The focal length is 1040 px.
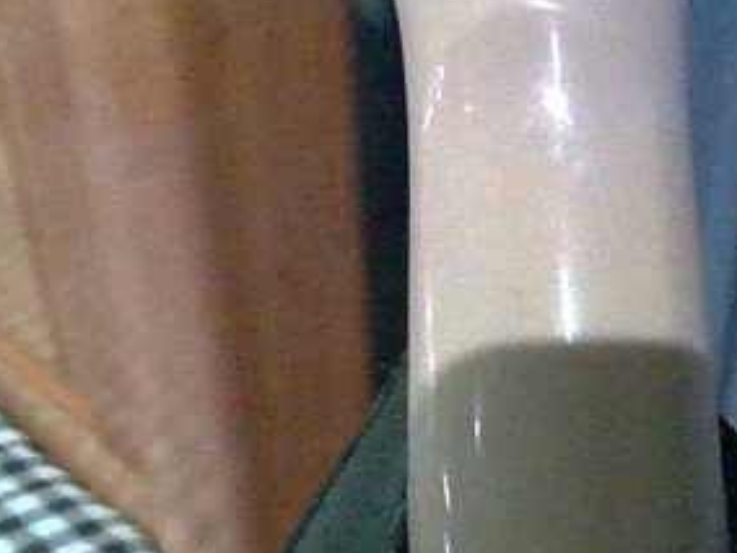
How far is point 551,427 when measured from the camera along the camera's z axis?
7.0cm

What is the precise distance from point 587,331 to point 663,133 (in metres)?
0.017

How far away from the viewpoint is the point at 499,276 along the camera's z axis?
0.243ft

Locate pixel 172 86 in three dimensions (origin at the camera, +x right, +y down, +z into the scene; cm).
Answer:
(-5.5, -5.4, 29.3)

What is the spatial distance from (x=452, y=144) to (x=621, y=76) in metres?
0.014

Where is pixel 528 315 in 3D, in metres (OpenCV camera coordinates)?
(0.011, 0.003, 0.073)

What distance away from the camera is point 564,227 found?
0.074m

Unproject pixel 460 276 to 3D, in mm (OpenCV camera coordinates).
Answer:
(7, 0, 76)

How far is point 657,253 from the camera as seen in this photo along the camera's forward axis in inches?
2.90

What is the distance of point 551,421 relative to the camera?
0.070 m

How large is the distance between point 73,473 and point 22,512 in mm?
28

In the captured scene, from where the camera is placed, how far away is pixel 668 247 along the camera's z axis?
7.4 cm

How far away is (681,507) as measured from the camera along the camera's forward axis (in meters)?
0.070

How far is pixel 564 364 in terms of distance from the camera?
71 mm

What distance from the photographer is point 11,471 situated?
0.495 metres
